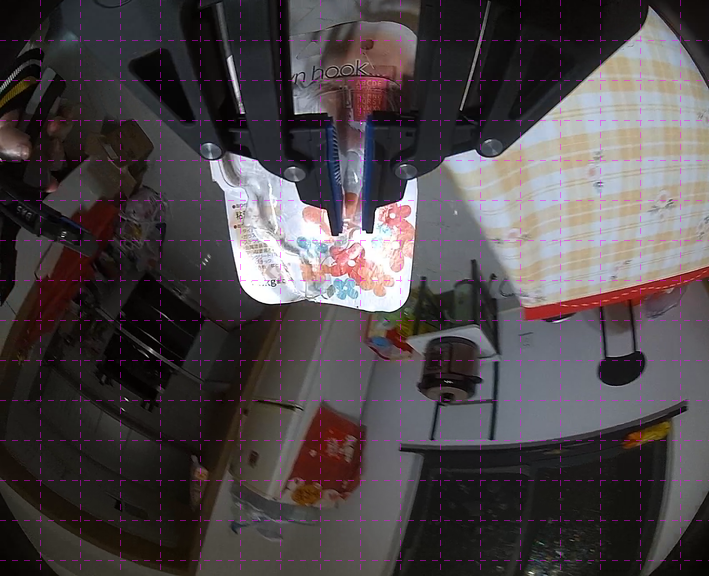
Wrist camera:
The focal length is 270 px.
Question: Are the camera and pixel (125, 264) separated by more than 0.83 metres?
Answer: Yes.

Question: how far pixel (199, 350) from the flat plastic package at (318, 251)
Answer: 3.07 metres.

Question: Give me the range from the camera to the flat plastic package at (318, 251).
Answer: 0.15 metres.

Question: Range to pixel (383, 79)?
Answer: 0.10 metres.

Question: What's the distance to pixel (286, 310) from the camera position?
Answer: 1.91 metres.

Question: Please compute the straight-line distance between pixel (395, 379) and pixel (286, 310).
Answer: 0.89 metres.

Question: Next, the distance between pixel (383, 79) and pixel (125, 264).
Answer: 2.70 metres.

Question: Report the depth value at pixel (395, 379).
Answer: 1.72 metres.

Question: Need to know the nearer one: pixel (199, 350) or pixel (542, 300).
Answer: Pixel (542, 300).

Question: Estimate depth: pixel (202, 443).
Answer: 2.65 metres.

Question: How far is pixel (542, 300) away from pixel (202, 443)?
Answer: 3.69 metres.

